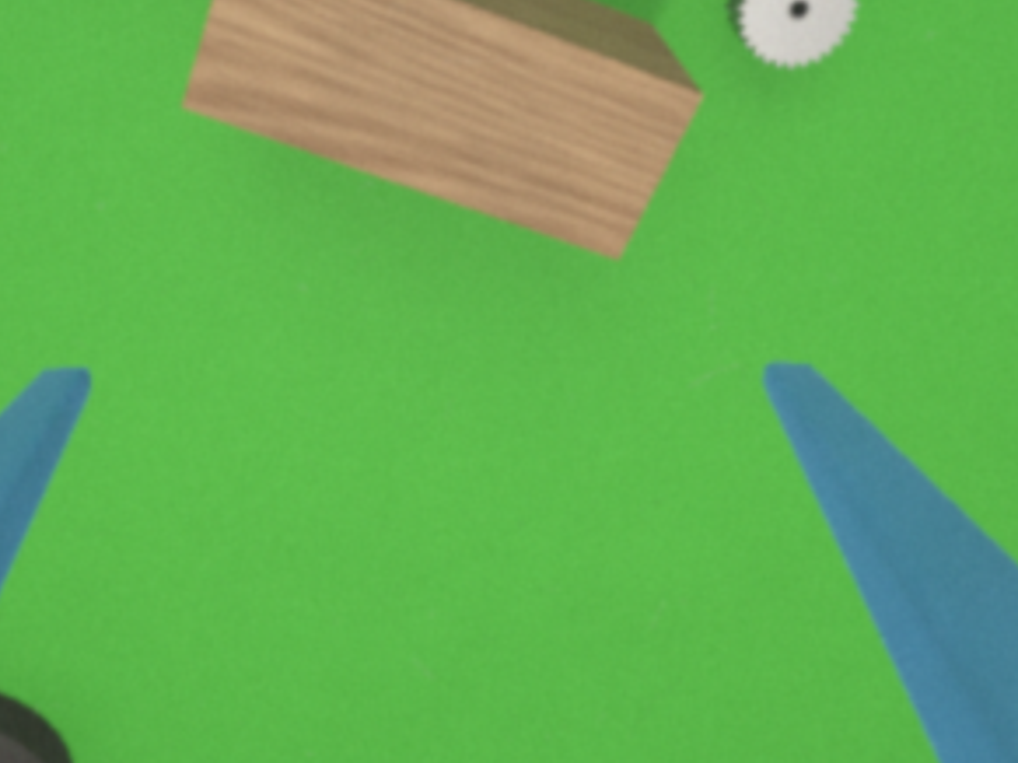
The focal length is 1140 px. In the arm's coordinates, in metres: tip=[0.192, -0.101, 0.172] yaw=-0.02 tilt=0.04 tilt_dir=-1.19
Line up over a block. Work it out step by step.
Block: pixel (439, 68)
Going straight down, the gripper lands at: (418, 116)
Error right in the image ≈ 0.005 m
Error up in the image ≈ 0.012 m
Image right, in the arm's axes = (cos(yaw), sin(yaw)) = (cos(-0.02), sin(-0.02)) = (1.000, -0.020)
Image up, in the arm's axes = (-sin(yaw), cos(yaw)) = (0.020, 1.000)
Move = error right × image right + error up × image up = 0.005 × (1.000, -0.020) + 0.012 × (0.020, 1.000) = (0.005, 0.012) m
Target = tip + move = (0.192, -0.101) + (0.005, 0.012) = (0.197, -0.089) m
Distance to move = √(0.005² + 0.012²) = 0.013 m
Lined up to begin with (within 0.02 m)? 0.013 < 0.02, so yes
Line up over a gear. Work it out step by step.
Gear: pixel (792, 1)
Going straight down, the gripper lands at: (418, 116)
Error right in the image ≈ 0.100 m
Error up in the image ≈ 0.014 m
Image right, in the arm's axes = (cos(yaw), sin(yaw)) = (cos(-0.02), sin(-0.02)) = (1.000, -0.020)
Image up, in the arm's axes = (-sin(yaw), cos(yaw)) = (0.020, 1.000)
Move = error right × image right + error up × image up = 0.100 × (1.000, -0.020) + 0.014 × (0.020, 1.000) = (0.100, 0.012) m
Target = tip + move = (0.192, -0.101) + (0.100, 0.012) = (0.292, -0.089) m
Distance to move = √(0.100² + 0.012²) = 0.101 m
Lined up to begin with (within 0.02 m)? 0.101 ≥ 0.02, so no
